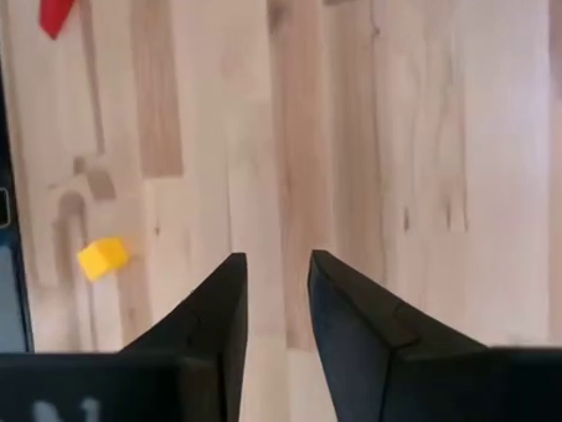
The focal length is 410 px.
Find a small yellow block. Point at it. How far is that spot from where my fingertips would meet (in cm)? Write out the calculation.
Where the fingertips would meet: at (277, 270), depth ≈ 10.9 cm
Small yellow block: at (102, 258), depth ≈ 37.0 cm
Forward = object depth - fingertip depth = 37.0 - 10.9 = 26.1 cm
Right of the fingertips ≈ -13.5 cm
Down from the fingertips ≈ 3.4 cm
Total distance = sqrt(forward^2 + right^2 + down^2) = sqrt(26.1^2 + (-13.5)^2 + 3.4^2) = 29.6 cm
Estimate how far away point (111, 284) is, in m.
0.41
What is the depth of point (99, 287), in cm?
41.5
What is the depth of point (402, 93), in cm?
27.0
